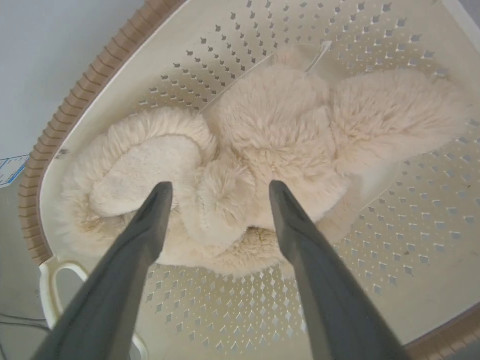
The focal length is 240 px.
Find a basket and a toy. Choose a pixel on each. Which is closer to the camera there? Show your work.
Basket: at (409, 210), depth: about 19.9 cm
Toy: at (279, 130), depth: about 15.1 cm
Comparison: 15.1 < 19.9
Closer: toy
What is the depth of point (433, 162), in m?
0.183
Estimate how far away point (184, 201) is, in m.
0.161
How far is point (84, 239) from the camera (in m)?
0.164
